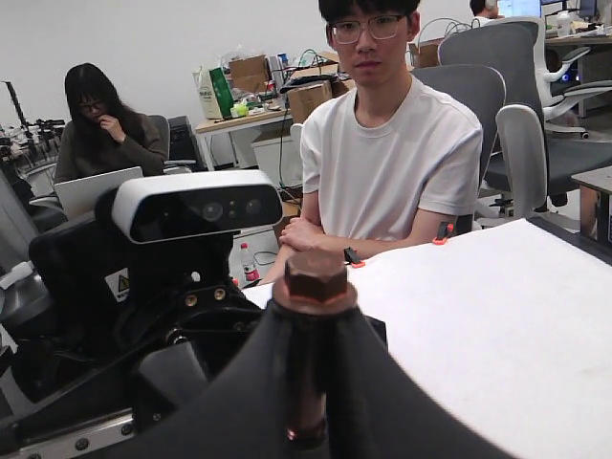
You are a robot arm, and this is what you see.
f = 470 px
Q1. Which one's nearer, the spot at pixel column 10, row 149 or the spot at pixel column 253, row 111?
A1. The spot at pixel column 253, row 111

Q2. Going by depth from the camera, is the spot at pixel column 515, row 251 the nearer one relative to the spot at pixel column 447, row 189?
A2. Yes

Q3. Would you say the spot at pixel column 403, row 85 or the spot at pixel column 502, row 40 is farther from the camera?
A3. The spot at pixel column 502, row 40

